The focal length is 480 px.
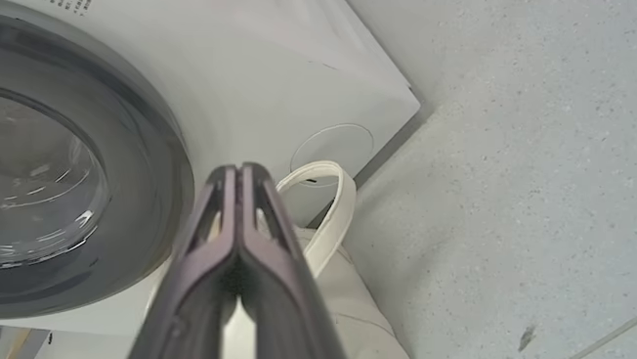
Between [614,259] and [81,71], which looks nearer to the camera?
[81,71]

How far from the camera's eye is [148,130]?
18.30 inches

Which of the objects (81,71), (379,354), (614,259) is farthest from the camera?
(379,354)

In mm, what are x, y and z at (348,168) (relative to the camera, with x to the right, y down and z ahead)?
(39, -15, 685)

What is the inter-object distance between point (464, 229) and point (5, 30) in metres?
0.515

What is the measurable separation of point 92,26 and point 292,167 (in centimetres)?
32.1

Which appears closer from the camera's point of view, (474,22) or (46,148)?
(46,148)

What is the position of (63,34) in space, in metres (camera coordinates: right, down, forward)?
(-0.218, -0.122, 0.376)

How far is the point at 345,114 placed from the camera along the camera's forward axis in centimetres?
60.5

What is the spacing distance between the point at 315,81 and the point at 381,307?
1.003 ft

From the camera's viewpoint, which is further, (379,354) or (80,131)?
(379,354)

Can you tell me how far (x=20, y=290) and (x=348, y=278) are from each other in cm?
43.0

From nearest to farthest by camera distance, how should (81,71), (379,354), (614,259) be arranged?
1. (81,71)
2. (614,259)
3. (379,354)

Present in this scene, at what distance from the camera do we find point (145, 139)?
47.4cm

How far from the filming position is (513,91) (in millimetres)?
582

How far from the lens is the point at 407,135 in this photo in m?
0.687

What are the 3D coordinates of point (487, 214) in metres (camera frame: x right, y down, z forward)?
(0.182, 0.037, 0.579)

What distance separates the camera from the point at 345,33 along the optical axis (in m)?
0.656

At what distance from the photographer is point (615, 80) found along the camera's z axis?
0.502 metres

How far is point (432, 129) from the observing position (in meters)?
0.658

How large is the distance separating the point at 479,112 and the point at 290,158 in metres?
0.234

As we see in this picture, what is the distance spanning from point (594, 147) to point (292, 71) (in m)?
0.303

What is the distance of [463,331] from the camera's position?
57.4 centimetres
